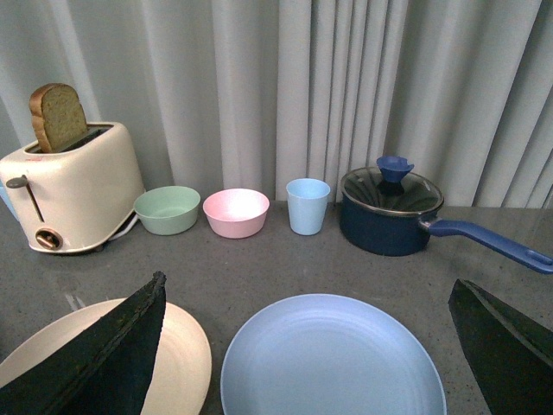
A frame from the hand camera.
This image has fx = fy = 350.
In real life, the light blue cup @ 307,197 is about 103 millimeters long.
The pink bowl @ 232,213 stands 44 millimeters high.
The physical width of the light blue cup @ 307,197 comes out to 66 millimeters.
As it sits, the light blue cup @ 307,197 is 83 millimeters tall.
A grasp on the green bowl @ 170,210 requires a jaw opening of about 112 millimeters.
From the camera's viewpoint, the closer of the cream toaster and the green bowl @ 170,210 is the cream toaster.
